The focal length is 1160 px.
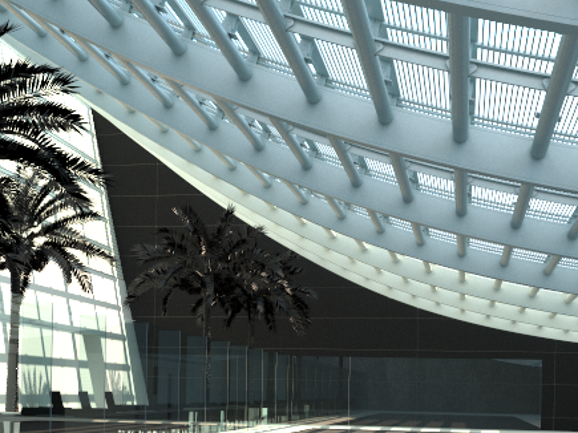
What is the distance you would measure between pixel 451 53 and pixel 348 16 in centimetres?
105

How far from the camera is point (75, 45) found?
21574 millimetres

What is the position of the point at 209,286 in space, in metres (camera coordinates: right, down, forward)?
(-2.28, 1.99, 33.08)

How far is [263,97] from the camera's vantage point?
15321 mm

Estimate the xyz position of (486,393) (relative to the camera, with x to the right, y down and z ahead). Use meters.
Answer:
(7.35, 6.60, 43.23)

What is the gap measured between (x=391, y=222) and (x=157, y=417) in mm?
7130

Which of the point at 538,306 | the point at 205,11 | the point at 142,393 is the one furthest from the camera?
the point at 538,306

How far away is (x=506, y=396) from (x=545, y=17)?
35.9 metres

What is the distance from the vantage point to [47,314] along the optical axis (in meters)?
18.0

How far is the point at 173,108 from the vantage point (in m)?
21.9

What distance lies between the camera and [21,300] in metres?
17.0

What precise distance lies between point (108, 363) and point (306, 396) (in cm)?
2377

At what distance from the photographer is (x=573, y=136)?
48.4 ft

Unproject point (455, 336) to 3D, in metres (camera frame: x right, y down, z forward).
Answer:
(6.37, 4.66, 45.00)

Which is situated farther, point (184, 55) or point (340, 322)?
point (340, 322)

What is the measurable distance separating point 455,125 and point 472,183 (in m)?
4.02

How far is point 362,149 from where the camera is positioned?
59.9 ft

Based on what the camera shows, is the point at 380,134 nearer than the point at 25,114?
Yes

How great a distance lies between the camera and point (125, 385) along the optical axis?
2221 cm

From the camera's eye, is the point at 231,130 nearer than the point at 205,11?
No

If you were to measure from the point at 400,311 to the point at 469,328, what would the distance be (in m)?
2.71

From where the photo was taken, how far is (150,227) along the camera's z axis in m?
47.4

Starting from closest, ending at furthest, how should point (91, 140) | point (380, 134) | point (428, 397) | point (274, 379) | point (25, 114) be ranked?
point (380, 134)
point (25, 114)
point (274, 379)
point (428, 397)
point (91, 140)
